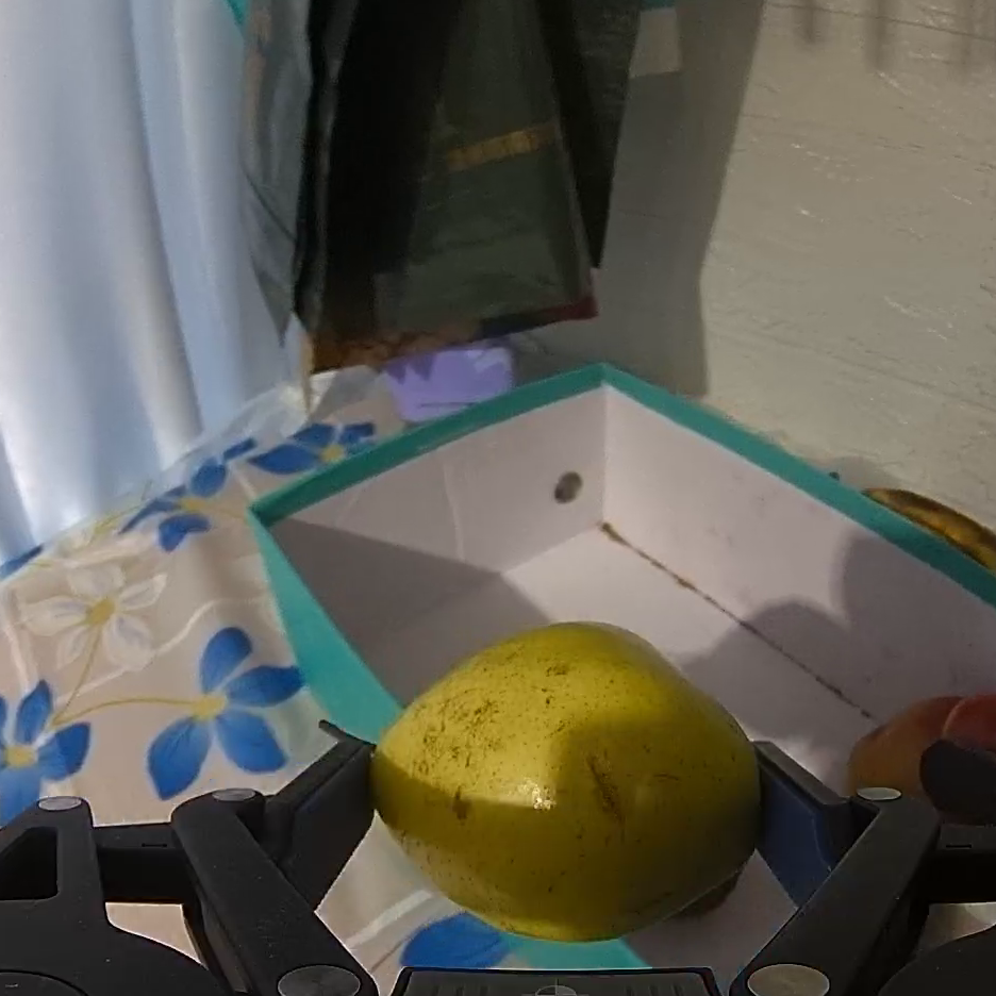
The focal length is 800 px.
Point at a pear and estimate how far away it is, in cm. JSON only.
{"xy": [564, 783], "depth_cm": 11.1}
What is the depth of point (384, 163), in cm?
34.5
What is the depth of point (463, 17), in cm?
28.7
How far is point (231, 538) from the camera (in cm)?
48.0
